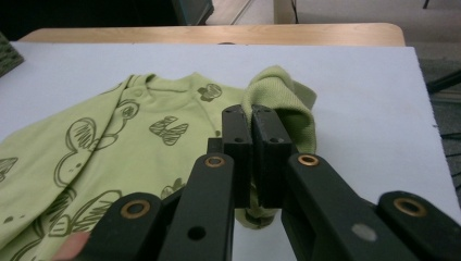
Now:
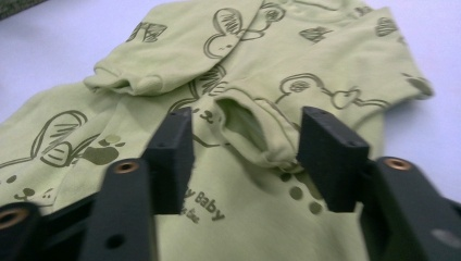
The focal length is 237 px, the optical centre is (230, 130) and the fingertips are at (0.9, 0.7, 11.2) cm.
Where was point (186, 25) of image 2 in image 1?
[38, 151]
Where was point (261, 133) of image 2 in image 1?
out of view
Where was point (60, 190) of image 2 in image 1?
out of view
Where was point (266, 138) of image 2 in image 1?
out of view
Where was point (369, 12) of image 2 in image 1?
[211, 89]
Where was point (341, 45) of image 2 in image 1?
[183, 134]
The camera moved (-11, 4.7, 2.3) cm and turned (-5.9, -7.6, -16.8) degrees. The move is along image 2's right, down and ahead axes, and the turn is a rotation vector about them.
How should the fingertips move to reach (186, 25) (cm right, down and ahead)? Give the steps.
In image 1: (38, 151)
Lens distortion: small
Corrected for the turn = (38, 151) rotated by (5.9, 7.6, 16.8) degrees = (89, 79)
Parallax in x = 89 − 186 = -97 px
Pixels from centre = 89 − 230 = -141 px
Depth = (focal length × move right − pixels from centre × move ahead) / parallax = (237 × (-11) − (-141) × 2.3) / (-97) = (-2607 − (-324.3)) / (-97) = -2282.7 / (-97) = 23.5 cm
Right of the camera = (x − centre x) × depth / focal length = (186 − 230) × 23.5 / 237 = -4.4 cm
Down from the camera = (y − centre y) × depth / focal length = (25 − 130) × 23.5 / 237 = -10.4 cm
Offset = (right, down, depth) − fingertips = (-4.4, -10.4, 23.5) − (0.9, 0.7, 11.2) = (-5.3, -11.1, 12.3) cm
Is that point where the fingertips would close? no
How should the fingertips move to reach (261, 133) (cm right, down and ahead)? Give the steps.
In image 1: out of view, so can't triangulate
Depth by eye ≈ 13.5 cm
Right of the camera = (x − centre x) × depth / focal length = (261 − 230) × 13.5 / 237 = 1.8 cm
Down from the camera = (y − centre y) × depth / focal length = (133 − 130) × 13.5 / 237 = 0.2 cm
Offset = (right, down, depth) − fingertips = (1.8, 0.2, 13.5) − (0.9, 0.7, 11.2) = (0.9, -0.5, 2.3) cm
Is that point where the fingertips would close? no
